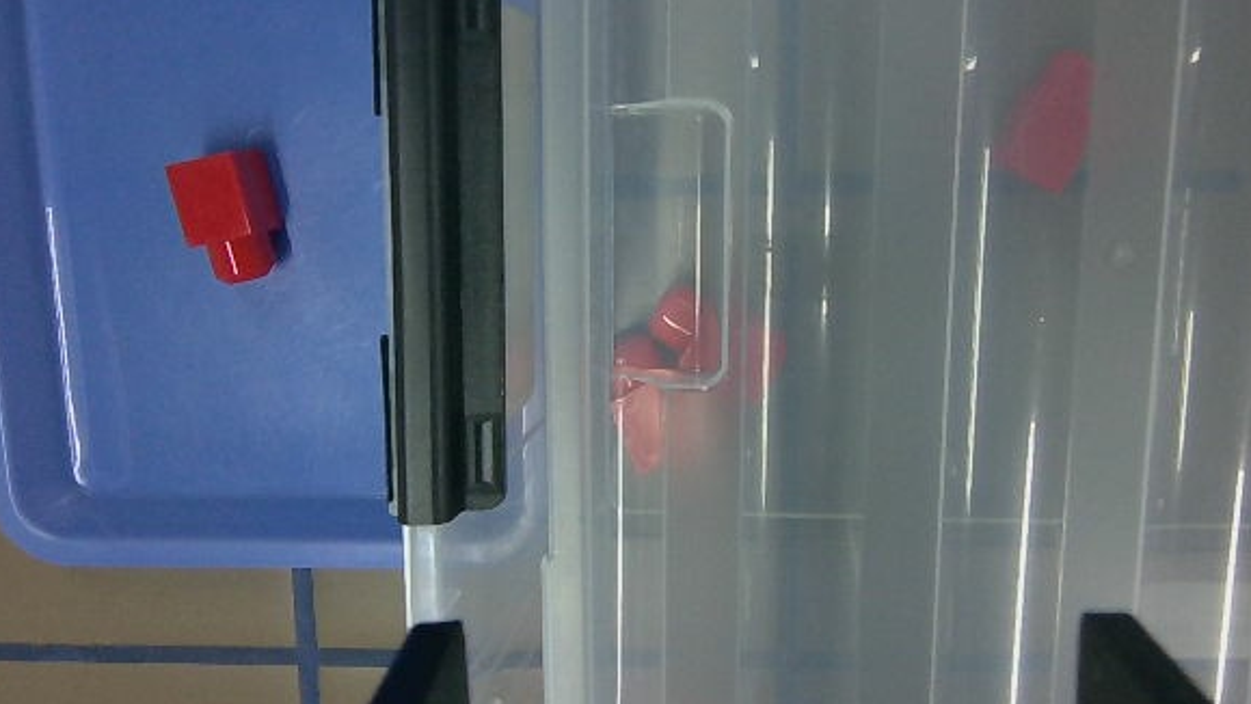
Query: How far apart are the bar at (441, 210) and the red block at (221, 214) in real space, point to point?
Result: I get 194 millimetres.
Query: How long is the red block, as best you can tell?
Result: It's 58 millimetres long.
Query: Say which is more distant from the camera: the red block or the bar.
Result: The red block is the more distant one.
